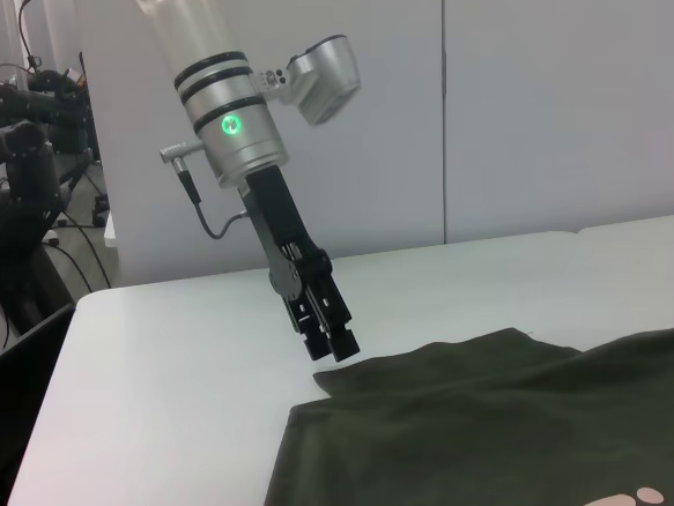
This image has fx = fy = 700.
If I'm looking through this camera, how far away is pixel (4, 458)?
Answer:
666 mm
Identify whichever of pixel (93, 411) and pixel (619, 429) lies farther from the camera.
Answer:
pixel (93, 411)
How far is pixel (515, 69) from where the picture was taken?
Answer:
844 mm
